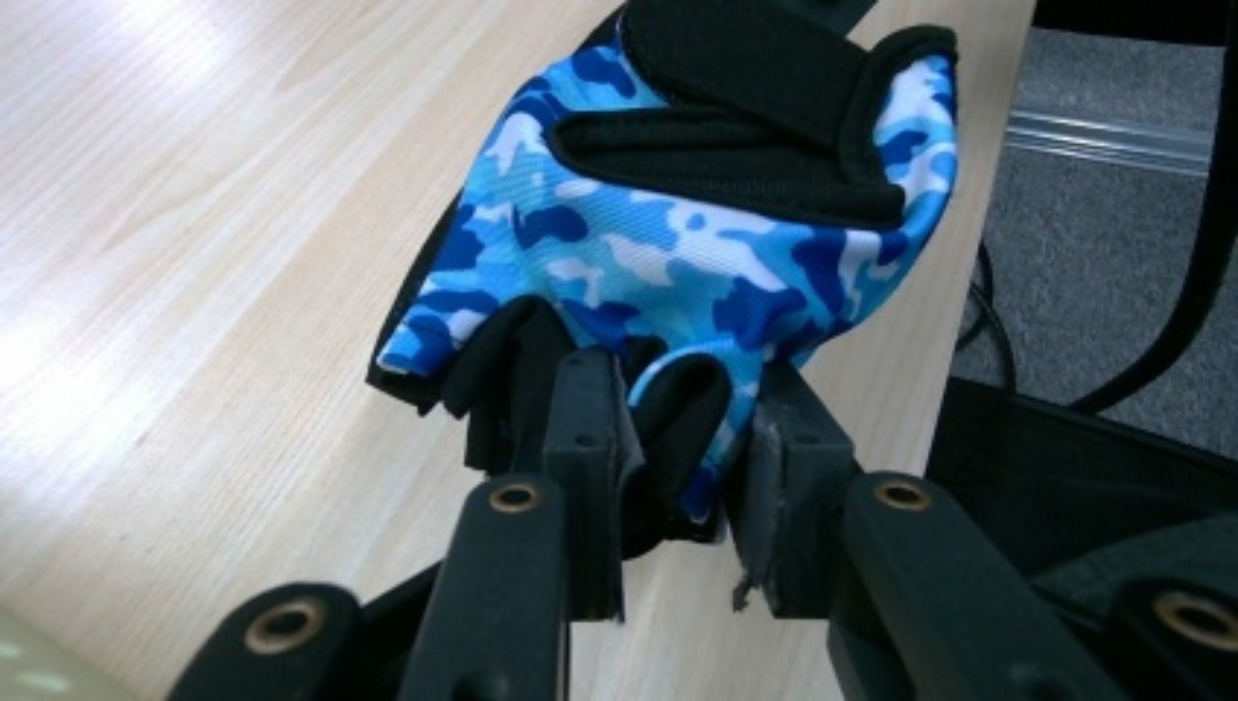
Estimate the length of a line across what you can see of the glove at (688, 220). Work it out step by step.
Real span ~ 5.9 cm
Opposite edges: (503, 116), (862, 318)
Span in the image = sqrt((862 - 503)**2 + (318 - 116)**2) = 412 px
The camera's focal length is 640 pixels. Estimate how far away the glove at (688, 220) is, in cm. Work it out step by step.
Distance = focal length * real span / span in the image = 640 * 5.9 / 412 = 9.2 cm
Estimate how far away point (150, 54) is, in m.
0.27
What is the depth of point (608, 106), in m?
0.10
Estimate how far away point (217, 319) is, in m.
0.19
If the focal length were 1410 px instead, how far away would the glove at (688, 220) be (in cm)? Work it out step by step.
Distance = focal length * real span / span in the image = 1410 * 5.9 / 412 = 20.2 cm
